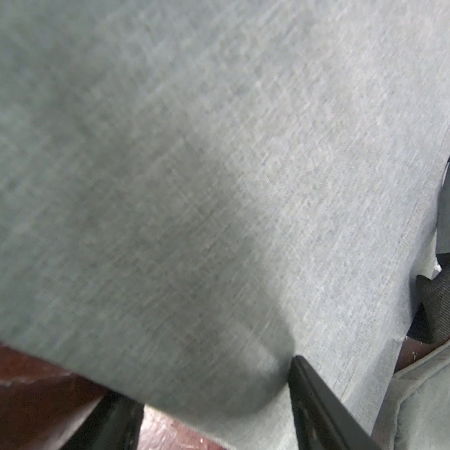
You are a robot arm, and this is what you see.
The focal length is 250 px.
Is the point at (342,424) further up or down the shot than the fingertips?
Down.
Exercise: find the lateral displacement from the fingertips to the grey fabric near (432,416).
19.8 cm right.
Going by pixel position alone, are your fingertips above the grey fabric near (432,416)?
Yes.
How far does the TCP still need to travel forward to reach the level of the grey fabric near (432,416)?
6.9 cm.
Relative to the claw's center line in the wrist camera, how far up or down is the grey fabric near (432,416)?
16.5 cm down.
